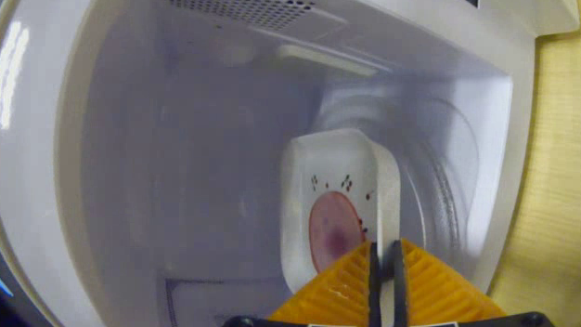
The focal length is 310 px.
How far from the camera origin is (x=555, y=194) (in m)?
0.129

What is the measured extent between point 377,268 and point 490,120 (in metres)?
0.107

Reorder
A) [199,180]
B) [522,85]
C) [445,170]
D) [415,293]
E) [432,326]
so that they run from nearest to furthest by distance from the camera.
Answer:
[432,326]
[415,293]
[522,85]
[445,170]
[199,180]

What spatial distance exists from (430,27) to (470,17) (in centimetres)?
2.8

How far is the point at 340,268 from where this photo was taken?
12.1 cm

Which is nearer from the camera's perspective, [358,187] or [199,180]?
[358,187]

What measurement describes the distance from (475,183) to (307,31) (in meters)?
0.130

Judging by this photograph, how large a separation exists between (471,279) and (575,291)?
75mm

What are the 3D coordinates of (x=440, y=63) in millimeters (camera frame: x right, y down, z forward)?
(74, -57, 129)

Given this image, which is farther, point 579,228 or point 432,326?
point 579,228

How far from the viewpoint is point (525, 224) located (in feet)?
0.485

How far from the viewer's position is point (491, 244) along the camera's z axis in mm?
143

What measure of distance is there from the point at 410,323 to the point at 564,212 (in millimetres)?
136

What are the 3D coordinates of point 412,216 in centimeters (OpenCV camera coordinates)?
(8.1, 4.4, 18.9)

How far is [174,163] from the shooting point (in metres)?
0.296

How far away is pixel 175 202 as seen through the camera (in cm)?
30.2

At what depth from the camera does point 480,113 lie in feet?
0.456

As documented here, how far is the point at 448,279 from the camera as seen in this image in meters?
0.096

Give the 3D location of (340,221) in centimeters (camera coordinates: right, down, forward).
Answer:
(3.0, 4.2, 18.3)

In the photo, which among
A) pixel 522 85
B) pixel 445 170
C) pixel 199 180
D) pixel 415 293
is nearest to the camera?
pixel 415 293

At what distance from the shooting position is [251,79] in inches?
12.01

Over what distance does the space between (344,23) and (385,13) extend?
23 millimetres

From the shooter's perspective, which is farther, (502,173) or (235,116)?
(235,116)
